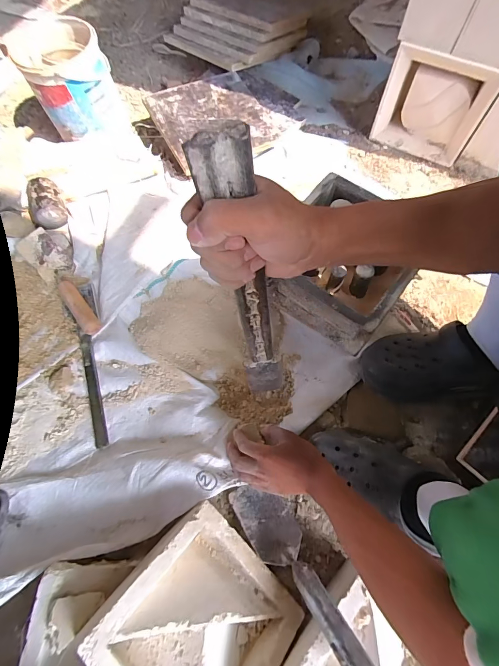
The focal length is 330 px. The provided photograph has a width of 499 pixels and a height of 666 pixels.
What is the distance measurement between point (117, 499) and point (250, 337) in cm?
35.6

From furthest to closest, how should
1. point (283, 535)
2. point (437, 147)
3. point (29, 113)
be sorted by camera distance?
point (29, 113), point (437, 147), point (283, 535)

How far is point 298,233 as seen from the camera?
0.22 m

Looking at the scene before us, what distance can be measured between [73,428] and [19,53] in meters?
0.80

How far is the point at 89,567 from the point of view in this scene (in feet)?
1.52

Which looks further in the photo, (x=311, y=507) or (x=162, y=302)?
(x=162, y=302)

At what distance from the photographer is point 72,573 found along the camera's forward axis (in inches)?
17.72

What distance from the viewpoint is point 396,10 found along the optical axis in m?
0.96

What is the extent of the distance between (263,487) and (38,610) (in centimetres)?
31.6

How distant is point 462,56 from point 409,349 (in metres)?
0.53

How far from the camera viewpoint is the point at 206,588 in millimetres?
435

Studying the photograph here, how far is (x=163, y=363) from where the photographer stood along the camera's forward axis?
603mm

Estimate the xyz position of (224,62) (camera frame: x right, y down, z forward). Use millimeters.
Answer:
(-60, -656, 797)

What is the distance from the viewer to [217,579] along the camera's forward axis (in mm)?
448

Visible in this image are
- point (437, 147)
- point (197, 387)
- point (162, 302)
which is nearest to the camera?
point (197, 387)

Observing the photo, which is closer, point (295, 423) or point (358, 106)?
point (295, 423)

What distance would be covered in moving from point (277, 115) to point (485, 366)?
70.6 cm

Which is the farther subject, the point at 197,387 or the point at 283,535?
the point at 197,387

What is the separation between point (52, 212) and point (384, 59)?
0.93m

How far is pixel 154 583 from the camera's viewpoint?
40.2cm

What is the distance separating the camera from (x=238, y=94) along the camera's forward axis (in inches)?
30.57

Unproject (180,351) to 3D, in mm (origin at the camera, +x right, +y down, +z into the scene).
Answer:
(-126, 33, 612)

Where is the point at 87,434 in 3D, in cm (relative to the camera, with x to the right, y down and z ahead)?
(-27.9, 17.4, 57.7)
